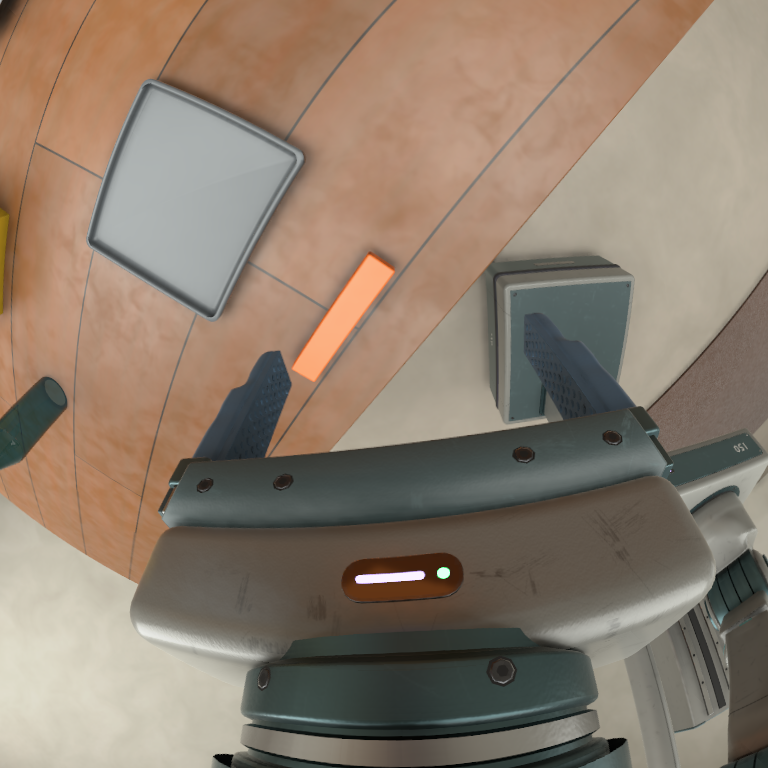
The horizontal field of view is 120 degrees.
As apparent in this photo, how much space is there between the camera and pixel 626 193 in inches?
37.00

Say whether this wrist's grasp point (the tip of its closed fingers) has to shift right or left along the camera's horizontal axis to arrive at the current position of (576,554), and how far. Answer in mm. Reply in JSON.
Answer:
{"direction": "right", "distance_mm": 22}

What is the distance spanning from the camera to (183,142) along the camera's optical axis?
221 mm

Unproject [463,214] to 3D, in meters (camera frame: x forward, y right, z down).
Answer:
(0.264, 0.063, -0.135)

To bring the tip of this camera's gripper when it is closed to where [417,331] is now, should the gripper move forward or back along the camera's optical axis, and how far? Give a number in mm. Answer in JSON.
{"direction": "forward", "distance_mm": 160}

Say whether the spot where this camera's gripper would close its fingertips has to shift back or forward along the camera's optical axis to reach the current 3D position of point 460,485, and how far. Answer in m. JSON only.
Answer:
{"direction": "back", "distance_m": 0.097}

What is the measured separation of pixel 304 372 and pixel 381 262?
12.5cm

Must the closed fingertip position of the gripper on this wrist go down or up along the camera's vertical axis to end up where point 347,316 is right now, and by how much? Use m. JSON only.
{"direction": "up", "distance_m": 0.041}

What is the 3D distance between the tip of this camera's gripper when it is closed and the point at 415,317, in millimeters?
159

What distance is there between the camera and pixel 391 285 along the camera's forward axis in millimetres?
299

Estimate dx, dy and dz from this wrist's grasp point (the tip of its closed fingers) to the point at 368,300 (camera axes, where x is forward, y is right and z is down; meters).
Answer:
(0.131, -0.021, -0.053)

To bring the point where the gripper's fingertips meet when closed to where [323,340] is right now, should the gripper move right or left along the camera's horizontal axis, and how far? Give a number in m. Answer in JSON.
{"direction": "left", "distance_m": 0.061}

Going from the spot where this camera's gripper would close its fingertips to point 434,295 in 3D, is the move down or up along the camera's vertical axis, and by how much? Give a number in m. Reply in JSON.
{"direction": "up", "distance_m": 0.060}

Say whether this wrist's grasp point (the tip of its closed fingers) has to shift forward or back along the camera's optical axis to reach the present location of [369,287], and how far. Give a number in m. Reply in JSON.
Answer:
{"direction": "forward", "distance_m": 0.125}

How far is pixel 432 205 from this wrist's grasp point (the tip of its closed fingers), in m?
0.161

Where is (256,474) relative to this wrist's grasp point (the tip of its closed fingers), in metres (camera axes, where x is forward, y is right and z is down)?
(-0.086, -0.037, 0.036)

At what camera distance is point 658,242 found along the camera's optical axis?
102.0 centimetres

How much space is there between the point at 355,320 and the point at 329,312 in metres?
0.023

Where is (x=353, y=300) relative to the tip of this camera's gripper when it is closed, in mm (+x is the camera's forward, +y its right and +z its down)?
(131, -34, -53)

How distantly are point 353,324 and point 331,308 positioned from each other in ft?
0.076
